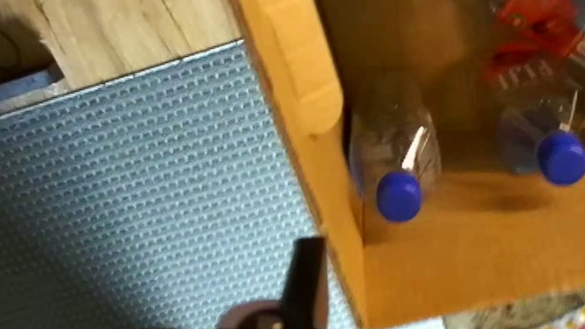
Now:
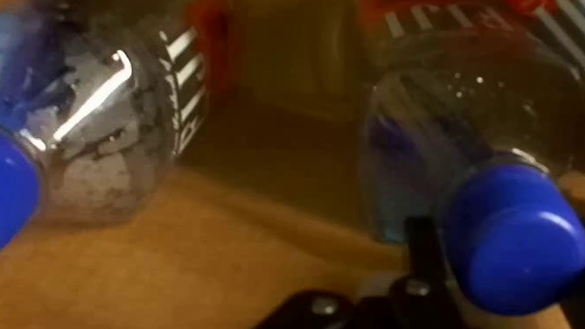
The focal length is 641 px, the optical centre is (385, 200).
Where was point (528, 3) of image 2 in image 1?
[565, 52]
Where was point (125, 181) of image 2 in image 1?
[433, 178]
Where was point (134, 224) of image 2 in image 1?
[433, 195]
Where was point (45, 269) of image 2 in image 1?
[416, 218]
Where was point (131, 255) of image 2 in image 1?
[442, 205]
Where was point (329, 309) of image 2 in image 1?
on the gripper
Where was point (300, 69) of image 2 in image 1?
[455, 105]
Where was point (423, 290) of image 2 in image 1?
on the gripper
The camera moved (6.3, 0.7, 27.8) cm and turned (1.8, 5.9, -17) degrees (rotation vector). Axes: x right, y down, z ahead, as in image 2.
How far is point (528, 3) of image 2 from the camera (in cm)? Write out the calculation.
Same point in image 1: (565, 52)
Lens distortion: small
With the camera's turn undone = (565, 52) rotated by (-1.8, -5.9, 17) degrees = (527, 124)
Shift in y = 124 - 3 = 121 px
Pixels from centre = 124 - 200 = -76 px
Depth = (focal length * move down - pixels from centre * move ahead) / shift = (641 * 0.7 - (-76) * 27.8) / 121 = (448.7 - (-2112.8)) / 121 = 2561.5 / 121 = 21.2 cm
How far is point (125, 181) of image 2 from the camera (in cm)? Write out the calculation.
Same point in image 1: (433, 178)
Lens distortion: small
With the camera's turn undone = (433, 178) rotated by (-1.8, -5.9, 17) degrees = (369, 203)
Shift in x = 369 - 125 = 244 px
Pixels from centre = 369 - 385 = -16 px
Depth = (focal length * move right - pixels from centre * move ahead) / shift = (641 * 6.3 - (-16) * 27.8) / 244 = (4038.3 - (-444.8)) / 244 = 4483.1 / 244 = 18.4 cm
